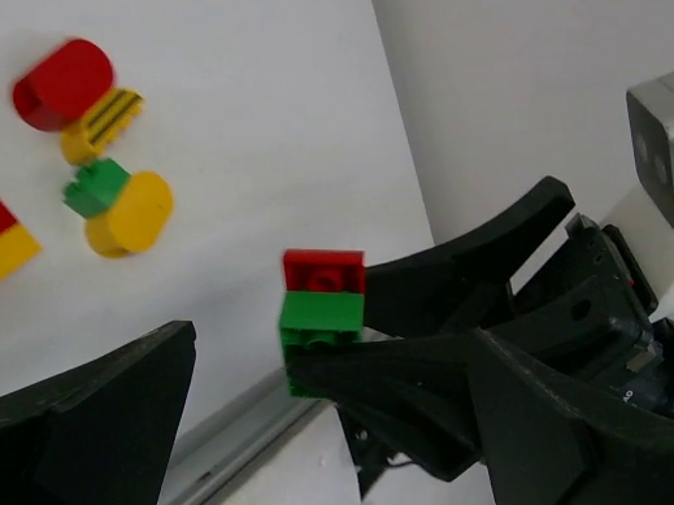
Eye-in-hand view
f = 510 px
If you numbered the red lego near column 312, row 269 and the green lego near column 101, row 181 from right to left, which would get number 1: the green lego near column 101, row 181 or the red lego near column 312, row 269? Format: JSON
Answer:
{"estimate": "the red lego"}
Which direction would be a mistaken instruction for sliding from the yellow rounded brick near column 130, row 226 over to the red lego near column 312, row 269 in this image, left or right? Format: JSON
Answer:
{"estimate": "left"}
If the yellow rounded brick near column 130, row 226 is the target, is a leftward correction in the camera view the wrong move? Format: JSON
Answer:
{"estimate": "no"}
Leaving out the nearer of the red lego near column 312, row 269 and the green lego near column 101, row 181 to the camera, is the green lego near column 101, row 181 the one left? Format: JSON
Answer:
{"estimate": "yes"}
